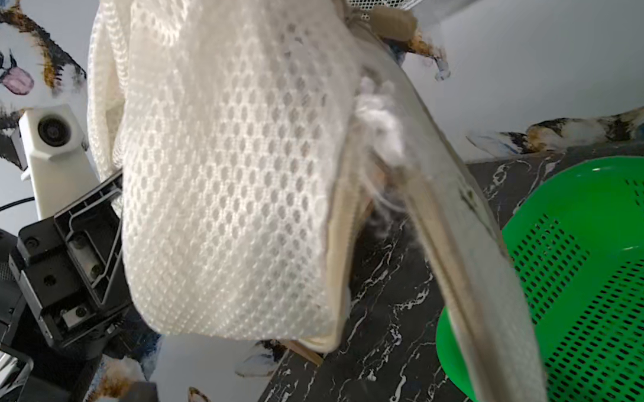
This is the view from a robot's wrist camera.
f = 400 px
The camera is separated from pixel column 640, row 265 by 480mm.
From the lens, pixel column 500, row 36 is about 588mm away.
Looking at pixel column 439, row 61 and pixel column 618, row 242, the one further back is pixel column 439, row 61.
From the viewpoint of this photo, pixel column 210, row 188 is 113mm away.
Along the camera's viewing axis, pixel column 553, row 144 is 695mm out.
